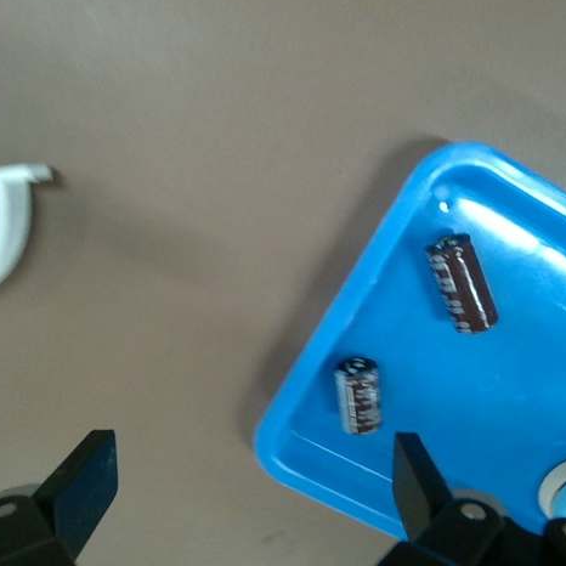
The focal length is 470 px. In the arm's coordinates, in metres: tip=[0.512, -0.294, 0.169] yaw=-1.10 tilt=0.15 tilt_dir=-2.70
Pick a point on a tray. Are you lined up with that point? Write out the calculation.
Tray: at (516, 398)
Going straight down, the gripper lands at: (270, 310)
Offset right in the image ≈ 0.182 m
Offset up in the image ≈ -0.071 m
Image right, in the arm's axes = (cos(yaw), sin(yaw)) = (cos(-1.10), sin(-1.10)) = (0.454, -0.891)
Image up, in the arm's axes = (-sin(yaw), cos(yaw)) = (0.891, 0.454)
Move = offset right × image right + offset up × image up = 0.182 × (0.454, -0.891) + (-0.071) × (0.891, 0.454) = (0.019, -0.194) m
Target = tip + move = (0.512, -0.294) + (0.019, -0.194) = (0.531, -0.488) m
Length of the move = √(0.019² + (-0.194)²) = 0.195 m
Lined up (within 0.02 m)? 0.195 ≥ 0.02, so no
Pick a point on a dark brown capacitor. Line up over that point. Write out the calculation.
Dark brown capacitor: at (452, 255)
Going straight down, the gripper lands at: (270, 310)
Offset right in the image ≈ 0.114 m
Offset up in the image ≈ 0.044 m
Image right, in the arm's axes = (cos(yaw), sin(yaw)) = (cos(-1.10), sin(-1.10)) = (0.454, -0.891)
Image up, in the arm's axes = (-sin(yaw), cos(yaw)) = (0.891, 0.454)
Move = offset right × image right + offset up × image up = 0.114 × (0.454, -0.891) + 0.044 × (0.891, 0.454) = (0.091, -0.082) m
Target = tip + move = (0.512, -0.294) + (0.091, -0.082) = (0.603, -0.376) m
Length of the move = √(0.091² + (-0.082)²) = 0.122 m
Lined up already (within 0.02 m)? 0.122 ≥ 0.02, so no
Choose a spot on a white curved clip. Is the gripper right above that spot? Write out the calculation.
White curved clip: at (11, 196)
Going straight down, the gripper lands at: (270, 310)
Offset right in the image ≈ -0.161 m
Offset up in the image ≈ 0.084 m
Image right, in the arm's axes = (cos(yaw), sin(yaw)) = (cos(-1.10), sin(-1.10)) = (0.454, -0.891)
Image up, in the arm's axes = (-sin(yaw), cos(yaw)) = (0.891, 0.454)
Move = offset right × image right + offset up × image up = -0.161 × (0.454, -0.891) + 0.084 × (0.891, 0.454) = (0.002, 0.182) m
Target = tip + move = (0.512, -0.294) + (0.002, 0.182) = (0.514, -0.112) m
Length of the move = √(0.002² + 0.182²) = 0.182 m
Lined up (within 0.02 m)? 0.182 ≥ 0.02, so no
